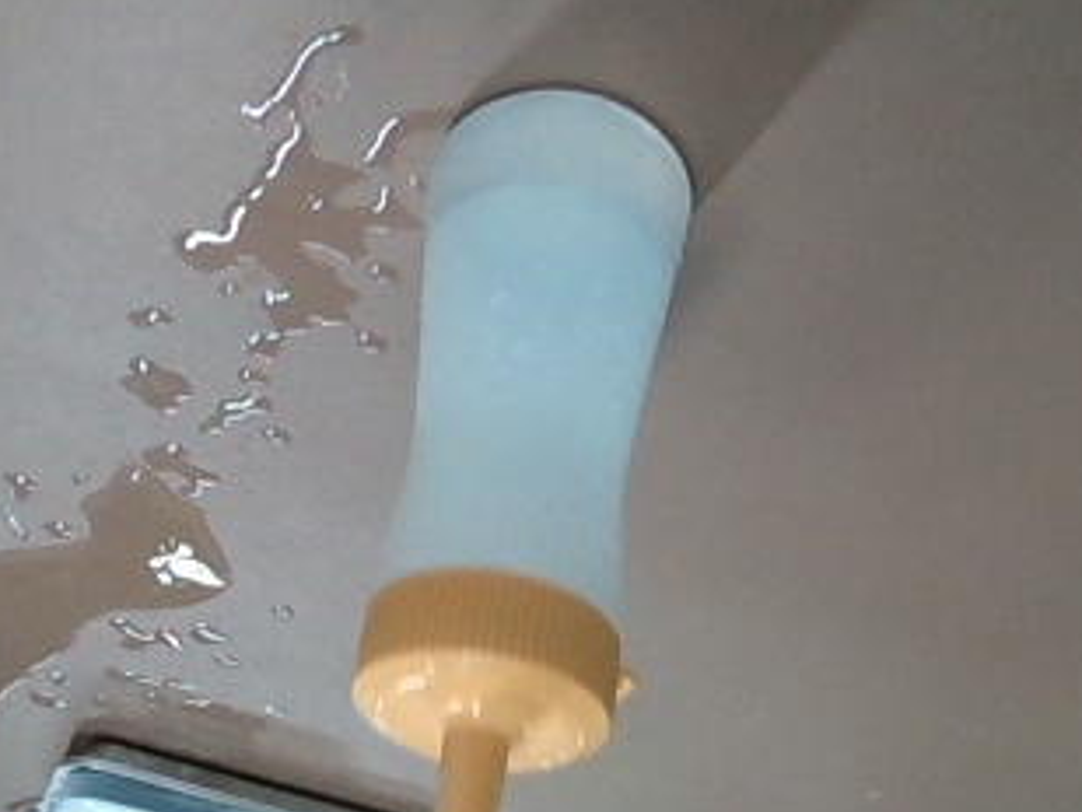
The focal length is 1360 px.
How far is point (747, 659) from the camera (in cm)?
56.8
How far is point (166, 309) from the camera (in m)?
0.437
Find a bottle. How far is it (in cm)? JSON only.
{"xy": [526, 425], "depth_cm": 29.2}
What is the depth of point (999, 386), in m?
0.417
